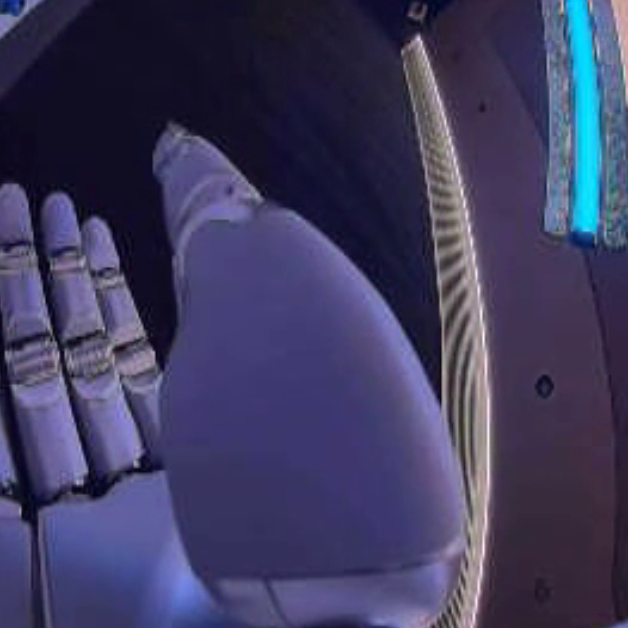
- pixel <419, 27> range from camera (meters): 2.28
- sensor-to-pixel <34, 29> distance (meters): 0.19
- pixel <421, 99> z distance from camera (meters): 2.02
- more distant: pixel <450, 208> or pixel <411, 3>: pixel <411, 3>
